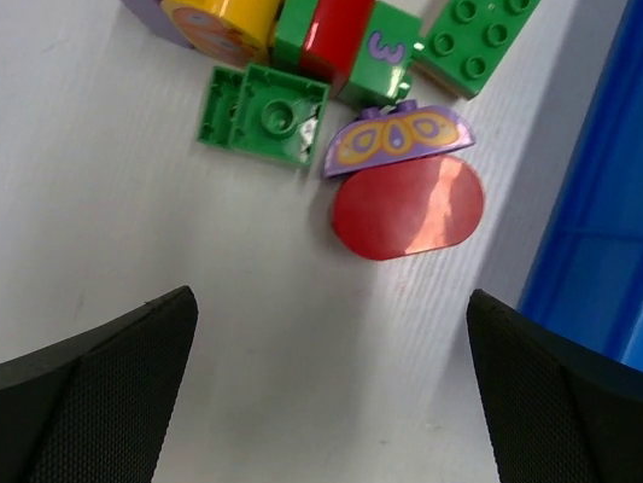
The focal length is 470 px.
Which way do you tap the small green studded plastic brick at (280, 106), right or left in this view, to close the gap between it and the green lego at (486, 13)? Right
To drag the purple lego at (403, 134) away from the small green studded plastic brick at (280, 106), should I pull it rightward in the picture? Yes
Which of the purple lego at (403, 134) or the green lego at (486, 13) sits with a smaller gap to the image's lower border? The purple lego
Hooking the green lego at (486, 13) and towing it leftward across the picture would take it which way, away from the centre or toward the centre? Toward the centre
